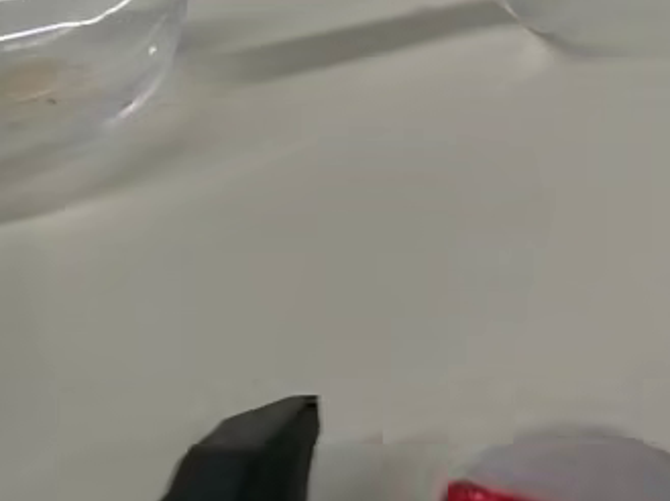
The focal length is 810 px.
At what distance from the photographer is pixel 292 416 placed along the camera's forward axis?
0.083 m

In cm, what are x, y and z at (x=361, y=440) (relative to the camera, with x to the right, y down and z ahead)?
(0.4, 2.6, 11.0)

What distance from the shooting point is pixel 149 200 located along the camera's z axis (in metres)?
0.174

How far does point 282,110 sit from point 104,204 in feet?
0.153

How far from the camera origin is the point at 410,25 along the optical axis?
21.7 cm

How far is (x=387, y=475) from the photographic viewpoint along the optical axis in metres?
0.103

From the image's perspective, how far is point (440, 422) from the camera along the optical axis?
11.1 centimetres

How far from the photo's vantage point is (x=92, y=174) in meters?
0.182

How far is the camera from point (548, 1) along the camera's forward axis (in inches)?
8.45

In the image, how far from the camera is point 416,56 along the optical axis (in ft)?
0.674

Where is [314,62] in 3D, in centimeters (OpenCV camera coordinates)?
(-0.4, -4.6, 20.8)

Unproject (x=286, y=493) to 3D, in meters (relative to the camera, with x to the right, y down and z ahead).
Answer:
(-0.005, 0.024, 0.079)

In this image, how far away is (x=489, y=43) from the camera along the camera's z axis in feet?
0.681
